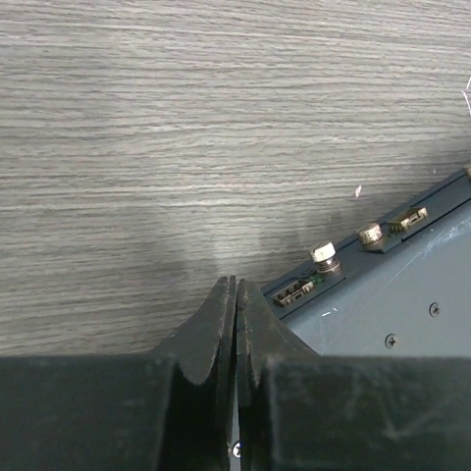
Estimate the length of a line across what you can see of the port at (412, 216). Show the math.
Real size: about 1.8 cm
Opposite edges: (391, 229), (426, 209)
Apparent size = sqrt((426 - 391)^2 + (229 - 209)^2) = 40 px
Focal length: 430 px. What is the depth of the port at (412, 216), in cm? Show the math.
Distance from the camera = focal length * real size / apparent size = 430 * 1.8 / 40 = 19.4 cm
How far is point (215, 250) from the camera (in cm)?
18.1
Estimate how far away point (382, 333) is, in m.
0.166
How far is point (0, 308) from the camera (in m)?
0.154
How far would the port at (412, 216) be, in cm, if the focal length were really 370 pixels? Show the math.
Distance from the camera = focal length * real size / apparent size = 370 * 1.8 / 40 = 16.6 cm
